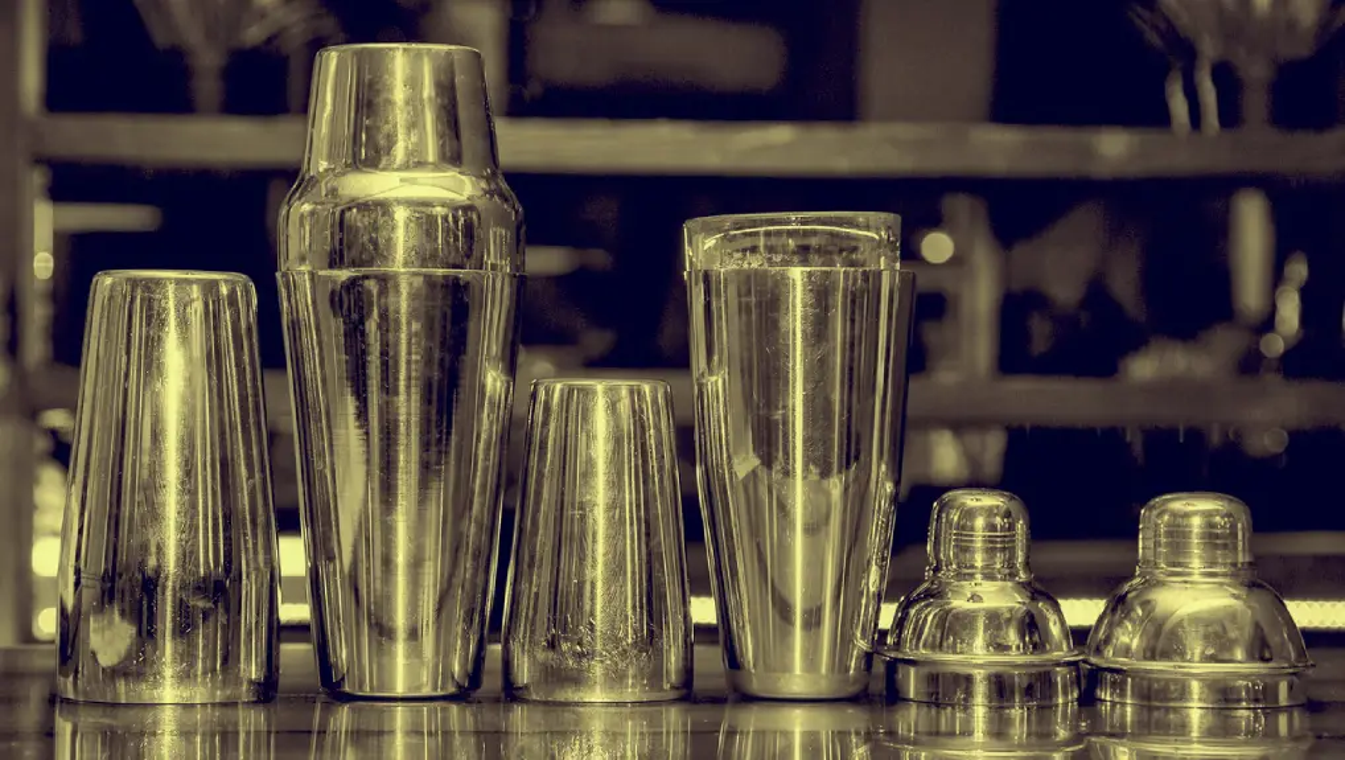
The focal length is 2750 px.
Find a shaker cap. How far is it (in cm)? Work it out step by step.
Pixel: (1195, 534)
Edges: (1139, 535), (1251, 533)
Apparent size = sqrt((1251 - 1139)^2 + (535 - 533)^2) = 112 px
Actual size: about 4.4 cm
Distance = focal length * actual size / apparent size = 2750 * 4.4 / 112 = 108.0 cm
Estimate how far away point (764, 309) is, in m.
1.094
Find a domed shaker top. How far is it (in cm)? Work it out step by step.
Pixel: (1197, 617)
Edges: (1176, 494), (1210, 706)
Apparent size = sqrt((1210 - 1176)^2 + (706 - 494)^2) = 215 px
Actual size: about 8.5 cm
Distance = focal length * actual size / apparent size = 2750 * 8.5 / 215 = 108.7 cm
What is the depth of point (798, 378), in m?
1.094
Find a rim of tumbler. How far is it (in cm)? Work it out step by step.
Pixel: (788, 222)
Edges: (685, 233), (900, 225)
Apparent size = sqrt((900 - 685)^2 + (233 - 225)^2) = 215 px
Actual size: about 8.6 cm
Distance = focal length * actual size / apparent size = 2750 * 8.6 / 215 = 110.0 cm
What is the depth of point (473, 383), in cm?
108.5
